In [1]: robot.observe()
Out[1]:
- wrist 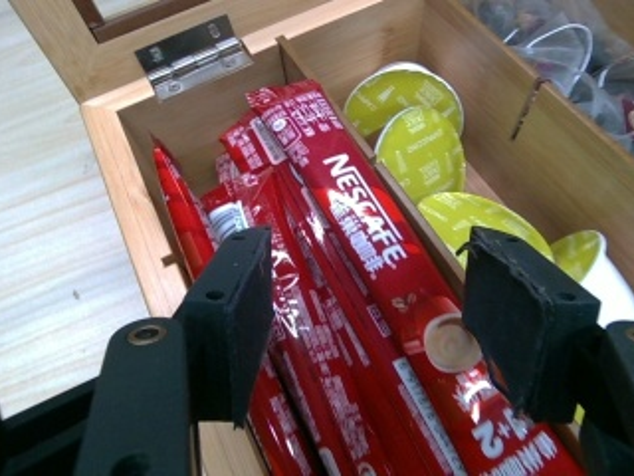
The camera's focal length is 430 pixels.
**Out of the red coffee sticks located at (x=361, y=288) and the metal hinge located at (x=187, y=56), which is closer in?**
The red coffee sticks.

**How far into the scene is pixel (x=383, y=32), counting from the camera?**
Around 18.8 cm.

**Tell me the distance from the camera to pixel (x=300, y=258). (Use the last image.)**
Around 12.5 cm.

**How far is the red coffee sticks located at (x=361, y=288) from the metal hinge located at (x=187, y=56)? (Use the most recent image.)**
Around 11.7 cm.

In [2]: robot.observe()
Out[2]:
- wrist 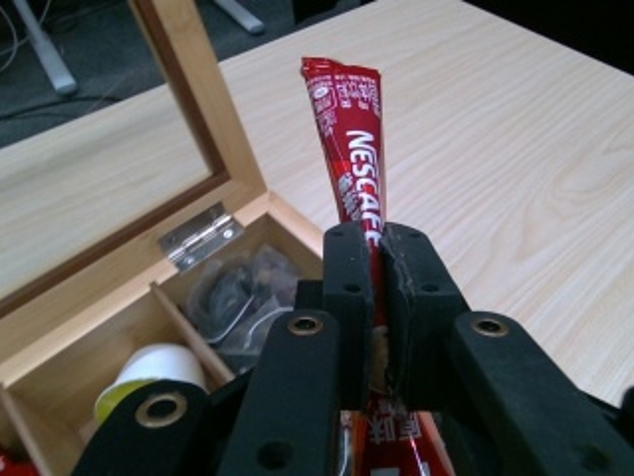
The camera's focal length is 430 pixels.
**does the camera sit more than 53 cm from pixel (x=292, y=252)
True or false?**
False.

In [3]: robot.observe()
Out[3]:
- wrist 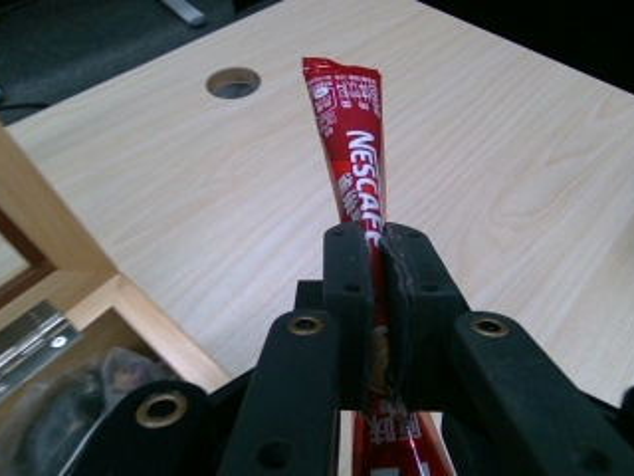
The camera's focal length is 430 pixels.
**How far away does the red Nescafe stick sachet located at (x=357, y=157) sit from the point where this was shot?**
Around 12.1 cm.

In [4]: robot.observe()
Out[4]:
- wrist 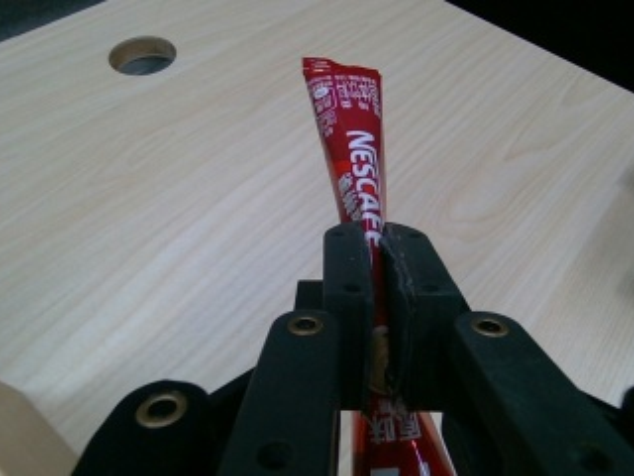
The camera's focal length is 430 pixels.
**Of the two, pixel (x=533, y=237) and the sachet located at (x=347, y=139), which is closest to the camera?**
The sachet located at (x=347, y=139).

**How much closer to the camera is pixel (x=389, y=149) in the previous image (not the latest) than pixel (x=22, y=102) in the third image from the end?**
120.2 cm.

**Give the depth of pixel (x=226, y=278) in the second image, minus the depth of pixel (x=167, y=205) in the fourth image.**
-3.7 cm.

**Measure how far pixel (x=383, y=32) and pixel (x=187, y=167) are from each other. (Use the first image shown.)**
Around 10.5 cm.

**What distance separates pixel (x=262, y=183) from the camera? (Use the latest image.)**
Around 27.0 cm.

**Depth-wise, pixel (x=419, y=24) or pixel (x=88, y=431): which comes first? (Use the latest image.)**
Pixel (x=88, y=431).

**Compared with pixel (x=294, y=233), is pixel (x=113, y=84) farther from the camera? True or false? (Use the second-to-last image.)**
True.

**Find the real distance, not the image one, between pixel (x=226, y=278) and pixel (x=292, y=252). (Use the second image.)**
Around 3.6 cm.

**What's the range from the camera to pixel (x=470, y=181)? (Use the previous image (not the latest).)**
Around 32.4 cm.

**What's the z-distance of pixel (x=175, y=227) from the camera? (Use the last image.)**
Around 25.0 cm.

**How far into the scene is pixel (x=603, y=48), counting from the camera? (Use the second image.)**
Around 58.5 cm.

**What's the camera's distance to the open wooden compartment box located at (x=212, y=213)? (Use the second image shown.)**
Around 22.8 cm.

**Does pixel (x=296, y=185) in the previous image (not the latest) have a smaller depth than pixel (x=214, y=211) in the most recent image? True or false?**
False.

